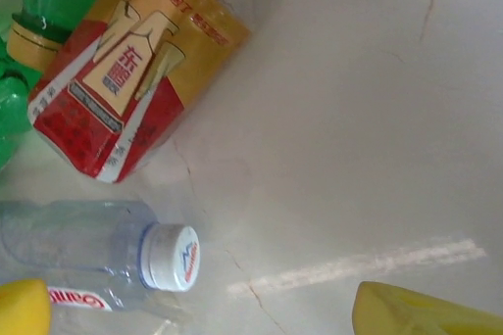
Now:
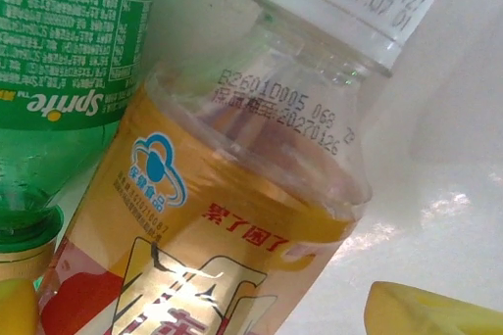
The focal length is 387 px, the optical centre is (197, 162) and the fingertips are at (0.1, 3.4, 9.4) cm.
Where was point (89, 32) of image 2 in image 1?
out of view
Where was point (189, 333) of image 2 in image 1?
[133, 61]
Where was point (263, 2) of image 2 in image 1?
out of view
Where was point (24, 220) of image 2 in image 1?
[60, 23]
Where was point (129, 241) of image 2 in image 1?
[115, 2]
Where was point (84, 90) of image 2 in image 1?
out of view
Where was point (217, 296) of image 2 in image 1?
[152, 36]
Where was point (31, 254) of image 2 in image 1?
[58, 46]
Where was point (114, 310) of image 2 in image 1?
[98, 43]
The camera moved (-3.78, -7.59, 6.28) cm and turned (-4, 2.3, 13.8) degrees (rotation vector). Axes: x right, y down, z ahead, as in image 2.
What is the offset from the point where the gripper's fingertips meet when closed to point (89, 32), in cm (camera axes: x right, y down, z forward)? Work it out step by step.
Same point in image 1: out of view, so can't triangulate
Depth ≈ 7.7 cm
Right of the camera = (x − centre x) × depth ÷ focal length = (89 − 197) × 7.7 ÷ 387 = -2.1 cm
Down from the camera = (y − centre y) × depth ÷ focal length = (32 − 162) × 7.7 ÷ 387 = -2.6 cm
Offset = (right, down, depth) − fingertips = (-2.1, -2.6, 7.7) − (0.1, 3.4, 9.4) = (-2.2, -6.0, -1.7) cm
Between the fingers? no
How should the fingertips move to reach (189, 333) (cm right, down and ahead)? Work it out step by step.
Same point in image 1: (133, 61)
Lens distortion: small
Without the rotation = (133, 61) rotated by (4, -2.3, -13.8) degrees = (89, 52)
Disparity in y = 52 − 333 = -281 px
Pixels from centre = 52 − 162 = -110 px
Depth = (focal length × move down − pixels from centre × move ahead) ÷ disparity = (387 × (-7.59) − (-110) × 6.28) ÷ (-281) = (-2937.33 − (-690.8)) ÷ (-281) = -2246.53 ÷ (-281) = 8.0 cm
Right of the camera = (x − centre x) × depth ÷ focal length = (189 − 197) × 8.0 ÷ 387 = -0.2 cm
Down from the camera = (y − centre y) × depth ÷ focal length = (333 − 162) × 8.0 ÷ 387 = 3.5 cm
Offset = (right, down, depth) − fingertips = (-0.2, 3.5, 8.0) − (0.1, 3.4, 9.4) = (-0.3, 0.1, -1.4) cm
Between the fingers? yes
